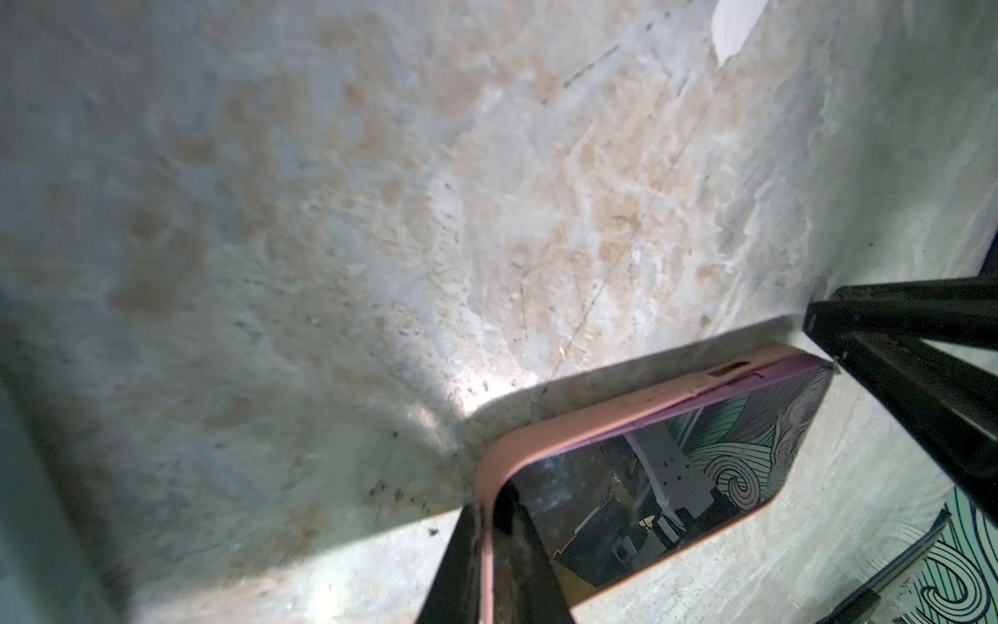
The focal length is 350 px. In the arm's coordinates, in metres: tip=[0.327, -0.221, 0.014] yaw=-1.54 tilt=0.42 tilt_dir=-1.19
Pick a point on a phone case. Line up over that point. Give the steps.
Phone case: pixel (594, 427)
Spot straight below the gripper: (488, 523)
Gap right in the picture ≈ 0.032 m
Gap up in the picture ≈ 0.020 m
Picture right, in the arm's axes = (cos(yaw), sin(yaw)) = (cos(-1.54), sin(-1.54)) = (0.031, -1.000)
Picture up, in the arm's axes = (-sin(yaw), cos(yaw)) = (1.000, 0.031)
Move = gap right · picture right + gap up · picture up = 0.032 · (0.031, -1.000) + 0.020 · (1.000, 0.031) = (0.021, -0.031) m
Target = tip + move = (0.327, -0.221) + (0.021, -0.031) = (0.348, -0.252) m
Length of the move = √(0.021² + (-0.031)²) = 0.037 m
Lined up to begin with (within 0.02 m)? 0.037 ≥ 0.02, so no
